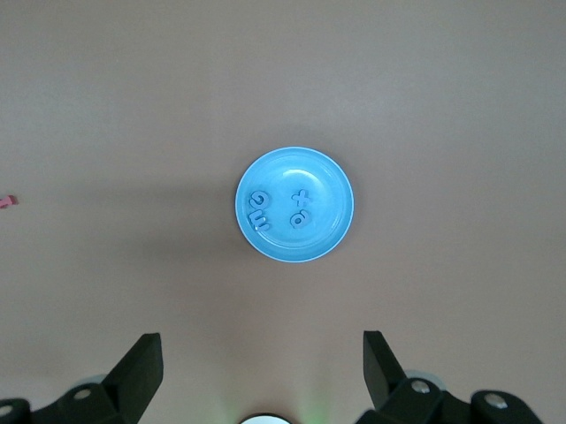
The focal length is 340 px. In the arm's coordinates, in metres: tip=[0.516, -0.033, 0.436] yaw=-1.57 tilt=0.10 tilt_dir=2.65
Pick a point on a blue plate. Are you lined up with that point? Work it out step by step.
Blue plate: pixel (294, 193)
Going straight down, the gripper lands at: (287, 197)
Error right in the picture ≈ 0.011 m
Error up in the picture ≈ 0.005 m
Picture right, in the arm's axes = (cos(yaw), sin(yaw)) = (cos(-1.57), sin(-1.57)) = (0.001, -1.000)
Picture up, in the arm's axes = (-sin(yaw), cos(yaw)) = (1.000, 0.001)
Move = error right × picture right + error up × picture up = 0.011 × (0.001, -1.000) + 0.005 × (1.000, 0.001) = (0.005, -0.011) m
New position = tip + move = (0.516, -0.033) + (0.005, -0.011) = (0.521, -0.044) m
Length of the move = √(0.005² + (-0.011)²) = 0.012 m
Lined up (within 0.02 m)? 0.012 < 0.02, so yes
